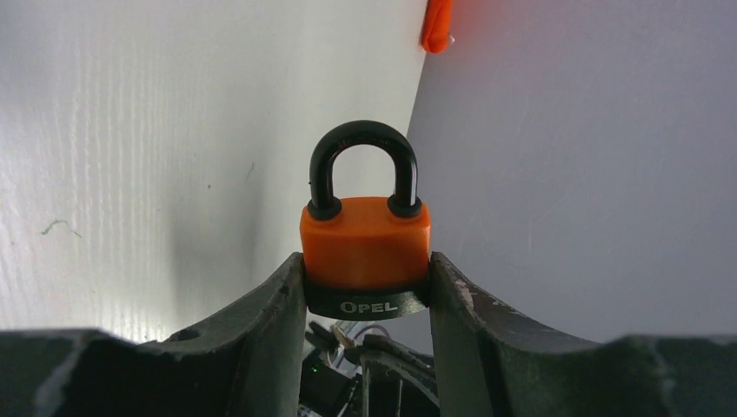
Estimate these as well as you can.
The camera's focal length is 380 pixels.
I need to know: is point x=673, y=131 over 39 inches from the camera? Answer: No.
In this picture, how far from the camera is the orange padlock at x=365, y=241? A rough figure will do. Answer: 5 inches.
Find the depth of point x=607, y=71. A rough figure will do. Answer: 22 inches.
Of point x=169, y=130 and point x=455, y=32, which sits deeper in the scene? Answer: Point x=455, y=32.
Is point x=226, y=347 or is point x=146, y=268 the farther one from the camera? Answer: Point x=146, y=268.
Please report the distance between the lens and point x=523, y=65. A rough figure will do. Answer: 24 inches.
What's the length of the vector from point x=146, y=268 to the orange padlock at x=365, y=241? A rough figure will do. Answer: 7 inches.
